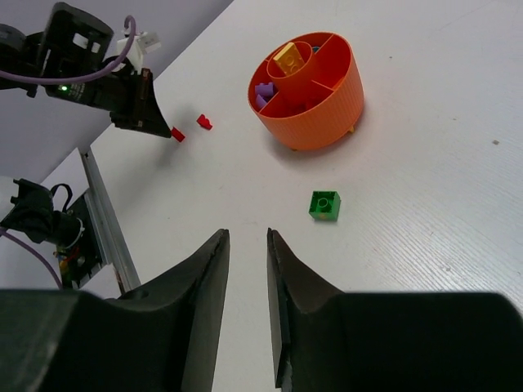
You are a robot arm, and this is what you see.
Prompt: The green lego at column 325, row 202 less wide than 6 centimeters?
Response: Yes

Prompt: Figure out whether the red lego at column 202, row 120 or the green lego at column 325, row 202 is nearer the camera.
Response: The green lego

